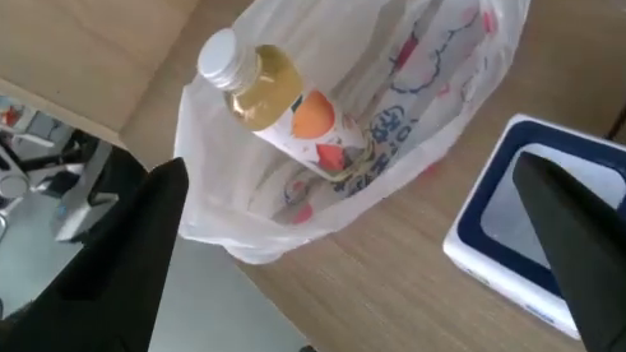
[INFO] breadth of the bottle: 55 mm
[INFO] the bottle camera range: 301 mm
